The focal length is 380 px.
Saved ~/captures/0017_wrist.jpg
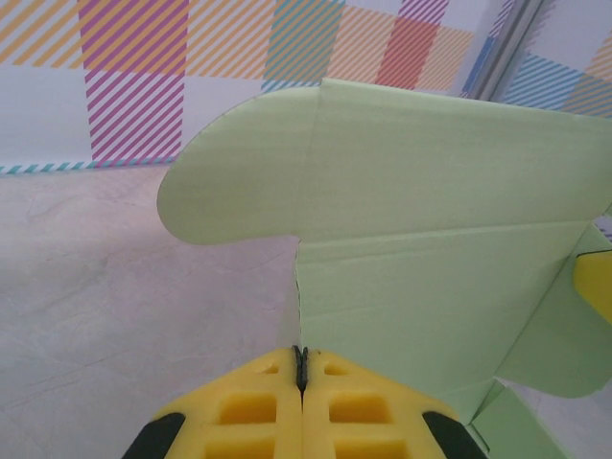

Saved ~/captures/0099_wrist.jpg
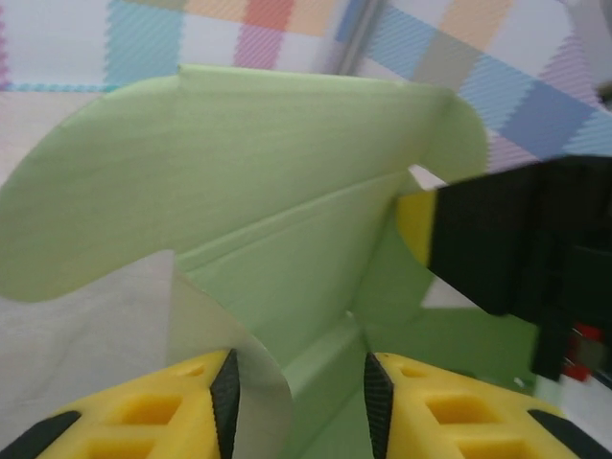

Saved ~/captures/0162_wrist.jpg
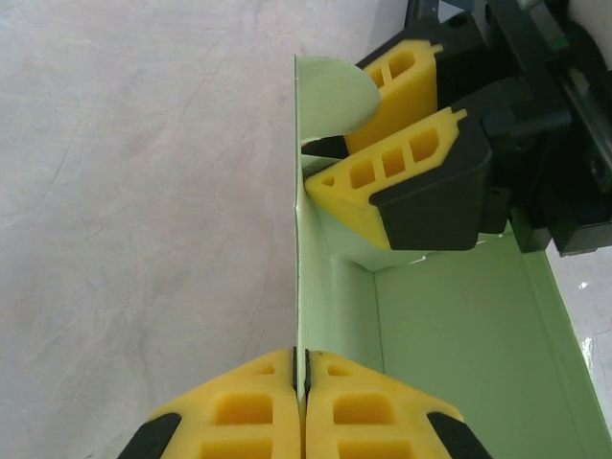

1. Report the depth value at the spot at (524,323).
0.170 metres
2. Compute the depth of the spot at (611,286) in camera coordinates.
0.304 metres
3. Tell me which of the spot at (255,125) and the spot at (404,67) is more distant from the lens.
the spot at (255,125)
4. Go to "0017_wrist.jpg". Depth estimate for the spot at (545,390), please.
0.183 metres
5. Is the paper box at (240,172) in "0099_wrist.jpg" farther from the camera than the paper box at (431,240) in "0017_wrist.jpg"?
no
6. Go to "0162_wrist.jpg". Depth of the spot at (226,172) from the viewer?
0.264 metres
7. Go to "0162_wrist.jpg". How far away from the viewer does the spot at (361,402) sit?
0.072 metres
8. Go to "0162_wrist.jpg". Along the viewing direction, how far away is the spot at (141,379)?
0.193 metres
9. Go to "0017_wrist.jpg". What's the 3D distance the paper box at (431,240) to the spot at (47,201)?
0.297 metres
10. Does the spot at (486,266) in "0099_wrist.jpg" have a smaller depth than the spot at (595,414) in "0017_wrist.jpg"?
yes
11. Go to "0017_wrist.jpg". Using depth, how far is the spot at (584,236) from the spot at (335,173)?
0.132 metres
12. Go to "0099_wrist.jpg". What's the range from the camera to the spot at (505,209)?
0.140 metres
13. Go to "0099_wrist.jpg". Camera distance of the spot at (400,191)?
0.190 metres
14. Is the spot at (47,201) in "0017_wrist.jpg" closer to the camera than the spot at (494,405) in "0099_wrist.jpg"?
no
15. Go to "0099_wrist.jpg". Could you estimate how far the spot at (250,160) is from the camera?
0.097 metres
